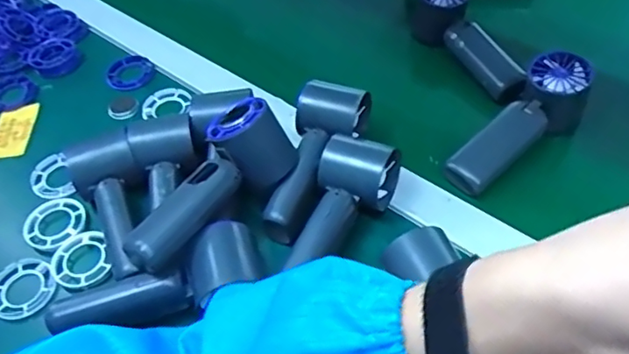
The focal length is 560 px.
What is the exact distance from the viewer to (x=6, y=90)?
22.85 inches

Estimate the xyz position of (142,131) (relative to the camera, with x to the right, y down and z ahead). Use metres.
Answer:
(-0.148, -0.039, 0.482)

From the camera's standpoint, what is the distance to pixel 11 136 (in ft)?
1.802

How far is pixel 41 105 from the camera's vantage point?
576 mm

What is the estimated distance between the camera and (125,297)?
1.279 feet

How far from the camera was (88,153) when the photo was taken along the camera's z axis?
0.468 m

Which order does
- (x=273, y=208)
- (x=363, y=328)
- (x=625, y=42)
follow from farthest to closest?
(x=625, y=42), (x=273, y=208), (x=363, y=328)

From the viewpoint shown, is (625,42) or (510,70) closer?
(510,70)

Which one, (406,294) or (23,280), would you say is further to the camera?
(23,280)

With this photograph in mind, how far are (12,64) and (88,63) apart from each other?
0.076 m

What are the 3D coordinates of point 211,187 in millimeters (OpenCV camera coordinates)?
(-74, 8, 405)

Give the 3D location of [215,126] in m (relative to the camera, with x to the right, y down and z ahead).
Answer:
(-0.077, -0.039, 0.438)

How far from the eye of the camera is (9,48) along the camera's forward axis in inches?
23.78

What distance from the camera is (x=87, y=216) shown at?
1.553 ft

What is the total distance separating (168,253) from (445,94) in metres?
0.364

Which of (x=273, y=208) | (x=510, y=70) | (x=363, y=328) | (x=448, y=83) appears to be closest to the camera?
(x=363, y=328)

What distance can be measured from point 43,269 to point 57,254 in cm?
1.5

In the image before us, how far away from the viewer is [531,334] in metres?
0.189

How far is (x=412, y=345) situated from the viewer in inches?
8.64

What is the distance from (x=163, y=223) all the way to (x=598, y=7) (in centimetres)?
99.9

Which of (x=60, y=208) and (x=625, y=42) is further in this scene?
(x=625, y=42)

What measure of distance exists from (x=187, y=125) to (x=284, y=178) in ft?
0.359

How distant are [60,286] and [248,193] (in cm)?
16.4
